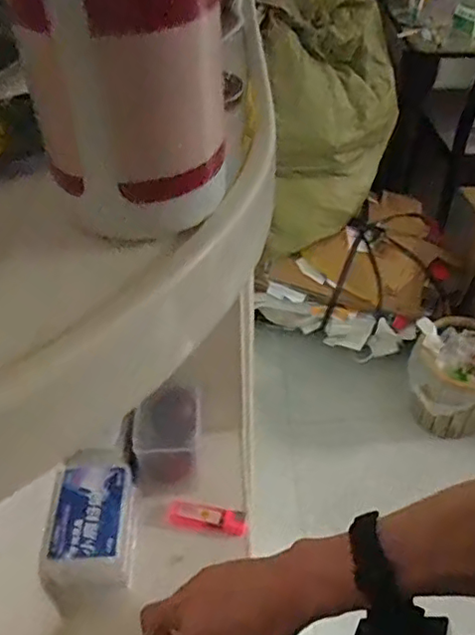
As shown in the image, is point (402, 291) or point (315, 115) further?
point (402, 291)

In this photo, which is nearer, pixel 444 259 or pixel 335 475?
pixel 335 475

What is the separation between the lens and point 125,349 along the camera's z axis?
3.54 inches

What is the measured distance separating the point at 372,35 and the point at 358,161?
0.354 meters

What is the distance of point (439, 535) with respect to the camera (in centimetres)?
43.4

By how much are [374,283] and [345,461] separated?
20.72 inches

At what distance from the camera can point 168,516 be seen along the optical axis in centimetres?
62.3

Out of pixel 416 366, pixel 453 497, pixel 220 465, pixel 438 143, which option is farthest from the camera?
pixel 438 143

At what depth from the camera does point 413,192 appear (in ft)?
7.279

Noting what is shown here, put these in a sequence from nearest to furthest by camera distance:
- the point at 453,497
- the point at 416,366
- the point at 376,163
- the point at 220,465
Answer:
the point at 453,497 < the point at 220,465 < the point at 416,366 < the point at 376,163

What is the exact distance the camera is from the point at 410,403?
70.07 inches

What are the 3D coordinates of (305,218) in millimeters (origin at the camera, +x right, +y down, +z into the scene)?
(204, -296, 1754)

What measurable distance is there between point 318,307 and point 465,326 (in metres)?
0.445

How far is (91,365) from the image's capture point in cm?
8.7

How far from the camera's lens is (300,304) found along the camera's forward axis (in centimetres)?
185.1

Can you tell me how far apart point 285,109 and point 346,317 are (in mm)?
659

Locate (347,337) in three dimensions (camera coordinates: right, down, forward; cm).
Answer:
(35.1, 6.5, 188.2)

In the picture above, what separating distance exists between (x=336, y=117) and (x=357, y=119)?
7.3 cm

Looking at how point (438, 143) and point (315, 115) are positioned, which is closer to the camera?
point (315, 115)

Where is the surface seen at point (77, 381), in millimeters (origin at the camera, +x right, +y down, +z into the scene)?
(-23, 9, 85)

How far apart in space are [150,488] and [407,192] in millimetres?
1866

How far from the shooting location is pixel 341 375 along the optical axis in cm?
184.4

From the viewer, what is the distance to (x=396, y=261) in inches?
72.79
